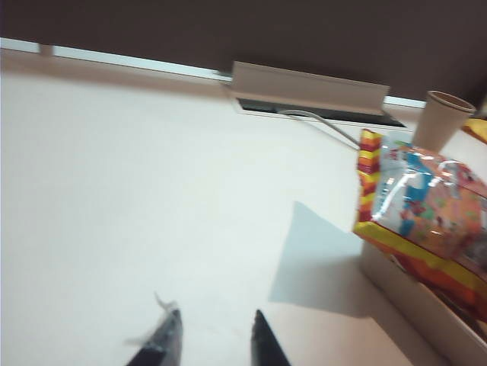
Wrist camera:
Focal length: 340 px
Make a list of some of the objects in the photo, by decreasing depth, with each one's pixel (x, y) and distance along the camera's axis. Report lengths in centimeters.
1. brown paper cup: [444, 113], 58.5 cm
2. cardboard box: [444, 329], 25.8 cm
3. colorful snack bag: [427, 210], 24.6 cm

